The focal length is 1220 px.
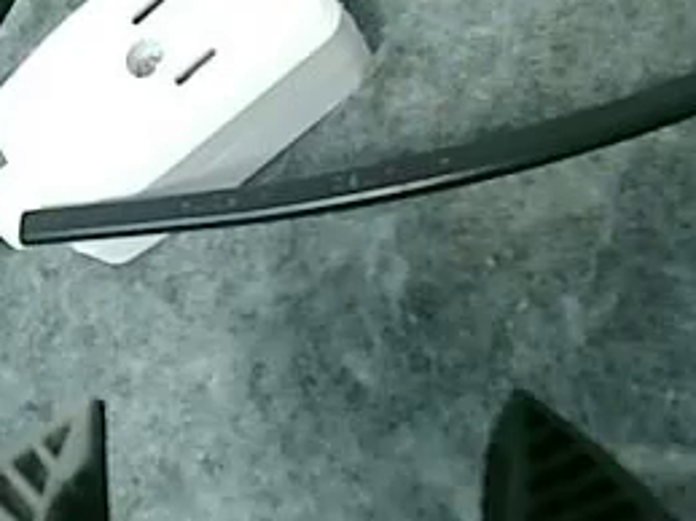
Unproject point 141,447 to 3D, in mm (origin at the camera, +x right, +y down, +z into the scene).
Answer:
(-29, 26, 169)

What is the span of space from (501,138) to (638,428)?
3.8cm

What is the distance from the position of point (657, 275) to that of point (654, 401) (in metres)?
0.01

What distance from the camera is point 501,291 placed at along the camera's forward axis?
0.511ft

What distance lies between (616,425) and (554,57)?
0.159 ft

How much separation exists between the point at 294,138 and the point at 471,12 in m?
0.03

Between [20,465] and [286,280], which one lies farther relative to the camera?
[286,280]

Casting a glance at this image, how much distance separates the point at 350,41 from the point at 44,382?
2.59 inches

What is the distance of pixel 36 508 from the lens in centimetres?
10.7

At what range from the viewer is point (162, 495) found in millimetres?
167

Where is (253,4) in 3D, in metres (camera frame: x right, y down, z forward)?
(-0.012, -0.034, 0.158)

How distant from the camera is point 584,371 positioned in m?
0.15

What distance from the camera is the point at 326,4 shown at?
0.16m

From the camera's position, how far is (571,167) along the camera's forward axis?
15.5cm

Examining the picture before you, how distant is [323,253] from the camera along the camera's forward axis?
0.16 meters

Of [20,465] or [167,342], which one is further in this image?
[167,342]

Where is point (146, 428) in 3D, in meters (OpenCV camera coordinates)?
(-0.028, 0.024, 0.170)

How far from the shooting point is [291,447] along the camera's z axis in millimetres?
162

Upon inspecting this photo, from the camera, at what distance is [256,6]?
0.16 meters
